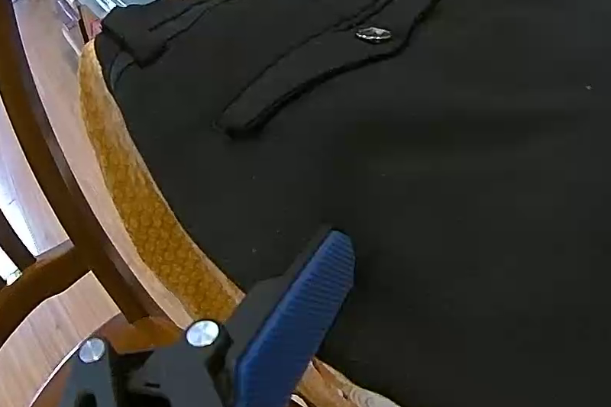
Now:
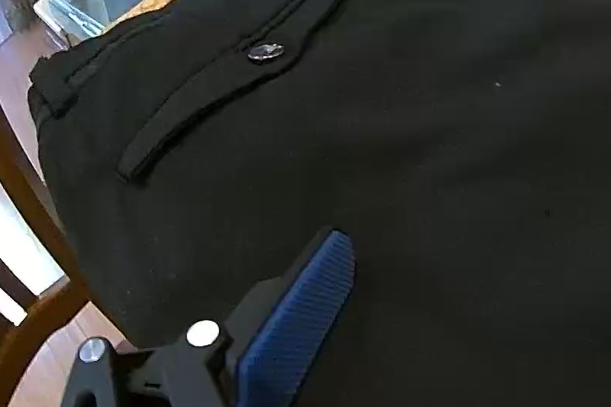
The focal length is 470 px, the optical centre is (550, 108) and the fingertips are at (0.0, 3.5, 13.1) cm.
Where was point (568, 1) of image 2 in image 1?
out of view
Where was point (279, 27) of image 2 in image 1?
[378, 14]
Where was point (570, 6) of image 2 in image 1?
out of view
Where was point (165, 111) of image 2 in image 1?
[279, 72]
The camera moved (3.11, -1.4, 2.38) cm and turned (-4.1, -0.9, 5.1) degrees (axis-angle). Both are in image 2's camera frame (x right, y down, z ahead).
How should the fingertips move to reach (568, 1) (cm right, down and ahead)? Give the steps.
Match in image 1: out of view, so can't triangulate
Depth ≈ 18.3 cm
Right of the camera = (x − centre x) × depth ÷ focal length = (568 − 550) × 18.3 ÷ 470 = 0.7 cm
Down from the camera = (y − centre y) × depth ÷ focal length = (1 − 108) × 18.3 ÷ 470 = -4.2 cm
From the fingertips = (right, down, depth) − fingertips = (0.7, -4.2, 18.3) − (0.0, 3.5, 13.1) = (0.7, -7.7, 5.2) cm
Would the fingertips close on that exact spot? no
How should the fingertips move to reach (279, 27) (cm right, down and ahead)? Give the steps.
Match in image 1: (378, 14)
Lens distortion: too large to triangulate
Depth ≈ 15.0 cm
Right of the camera ≈ -9.9 cm
Down from the camera ≈ -3.0 cm
From the fingertips = (right, down, depth) − fingertips = (-9.9, -3.0, 15.0) − (0.0, 3.5, 13.1) = (-9.9, -6.5, 1.9) cm
Would the fingertips close on that exact spot? no
